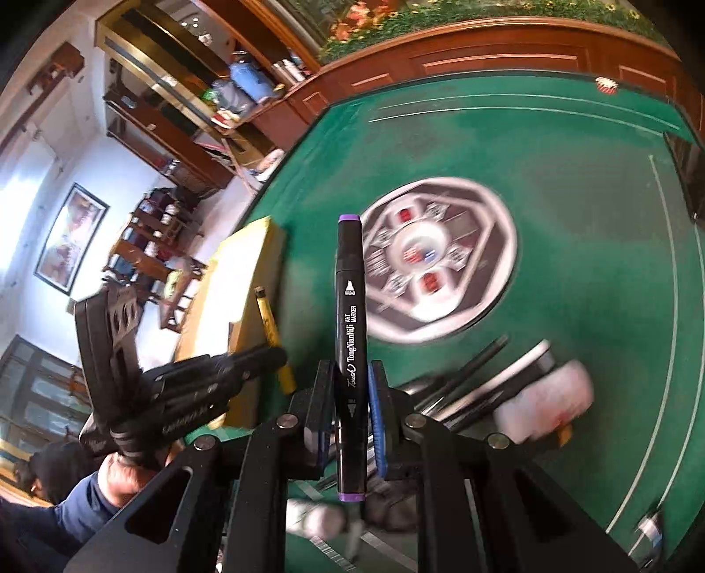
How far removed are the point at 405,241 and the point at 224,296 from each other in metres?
0.303

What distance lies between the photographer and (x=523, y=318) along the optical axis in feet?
0.590

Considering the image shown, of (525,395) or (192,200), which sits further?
(192,200)

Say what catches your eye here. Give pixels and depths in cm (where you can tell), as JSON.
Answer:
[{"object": "yellow box", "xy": [251, 265], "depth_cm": 33.6}, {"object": "yellow pen", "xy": [271, 326]}]

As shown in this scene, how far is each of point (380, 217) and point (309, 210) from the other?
139 mm

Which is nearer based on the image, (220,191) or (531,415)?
(531,415)

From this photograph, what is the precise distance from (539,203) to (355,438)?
25.4 cm

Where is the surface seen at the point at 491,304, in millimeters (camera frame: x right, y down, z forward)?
(114, 6, 199)

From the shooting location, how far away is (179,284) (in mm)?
1436

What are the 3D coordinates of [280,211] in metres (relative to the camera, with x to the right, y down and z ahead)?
(-0.125, -0.151, 0.453)

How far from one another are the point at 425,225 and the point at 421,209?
2.4 centimetres

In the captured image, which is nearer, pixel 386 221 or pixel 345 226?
pixel 345 226

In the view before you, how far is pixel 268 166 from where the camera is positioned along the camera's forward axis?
6.146ft

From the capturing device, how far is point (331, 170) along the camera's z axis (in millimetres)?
422

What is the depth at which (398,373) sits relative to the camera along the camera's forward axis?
0.220 m

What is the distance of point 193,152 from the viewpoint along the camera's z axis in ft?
9.792

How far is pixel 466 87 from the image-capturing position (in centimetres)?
33.4

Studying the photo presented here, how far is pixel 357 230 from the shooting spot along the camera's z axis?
0.146 m
